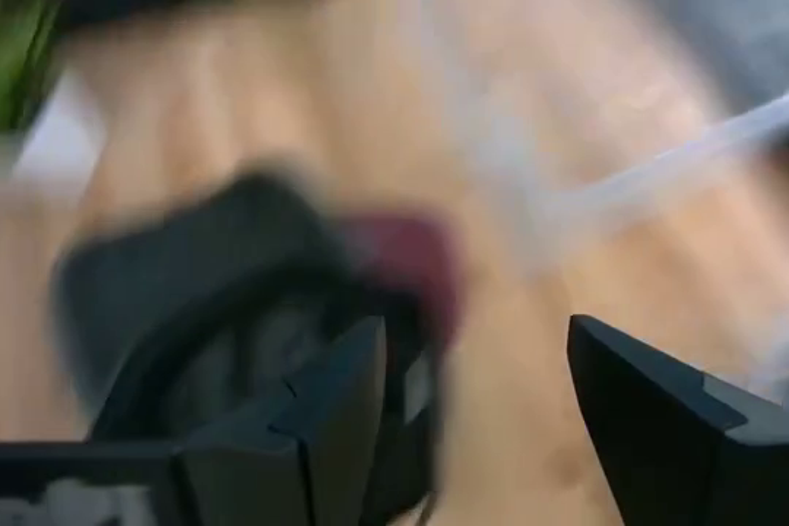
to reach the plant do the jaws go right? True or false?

False.

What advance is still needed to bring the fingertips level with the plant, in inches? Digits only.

9.8

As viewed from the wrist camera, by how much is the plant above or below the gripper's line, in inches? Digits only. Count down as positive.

-3.7

